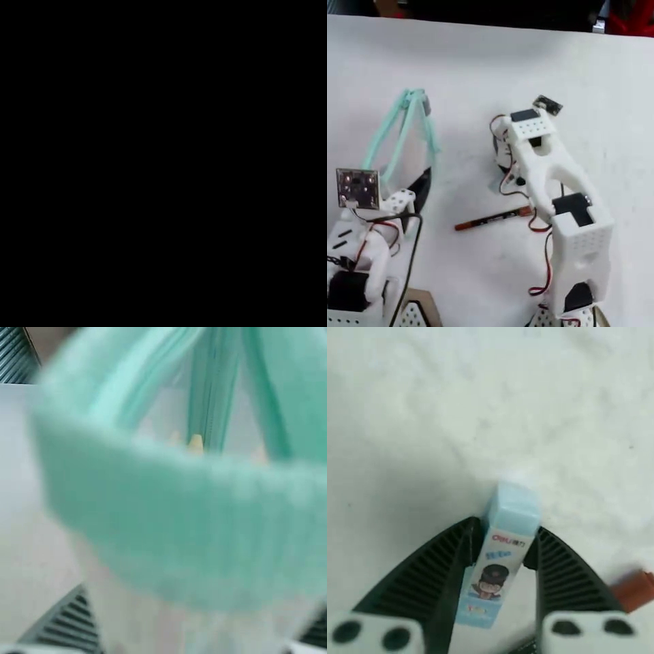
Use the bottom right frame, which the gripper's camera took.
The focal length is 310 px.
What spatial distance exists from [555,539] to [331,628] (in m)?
0.080

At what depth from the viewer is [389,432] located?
127mm

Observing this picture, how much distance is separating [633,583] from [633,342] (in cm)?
10.6

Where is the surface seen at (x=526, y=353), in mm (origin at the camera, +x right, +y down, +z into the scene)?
(13, -49, 111)

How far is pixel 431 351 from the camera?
11.2cm

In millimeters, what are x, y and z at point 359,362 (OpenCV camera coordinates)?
(-48, -48, 114)

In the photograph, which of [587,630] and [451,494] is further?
[451,494]

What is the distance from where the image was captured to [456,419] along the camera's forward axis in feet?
0.403

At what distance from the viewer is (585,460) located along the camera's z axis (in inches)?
5.04

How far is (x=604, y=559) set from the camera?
15.1 centimetres

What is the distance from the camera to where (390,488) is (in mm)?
139

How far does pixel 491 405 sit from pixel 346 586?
126 millimetres

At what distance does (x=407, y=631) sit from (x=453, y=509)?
0.071 meters

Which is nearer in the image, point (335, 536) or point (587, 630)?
point (587, 630)

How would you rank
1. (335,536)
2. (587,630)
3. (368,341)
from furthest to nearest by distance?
1. (335,536)
2. (368,341)
3. (587,630)

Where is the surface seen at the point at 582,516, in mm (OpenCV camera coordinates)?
(42, 12, 141)

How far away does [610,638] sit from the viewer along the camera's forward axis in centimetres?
7.5

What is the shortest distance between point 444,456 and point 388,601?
63 mm

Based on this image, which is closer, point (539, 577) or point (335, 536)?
point (539, 577)

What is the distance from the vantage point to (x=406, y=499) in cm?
14.1

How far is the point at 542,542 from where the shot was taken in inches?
4.71

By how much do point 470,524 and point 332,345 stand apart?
0.281ft

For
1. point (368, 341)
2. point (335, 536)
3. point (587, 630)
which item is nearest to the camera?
point (587, 630)
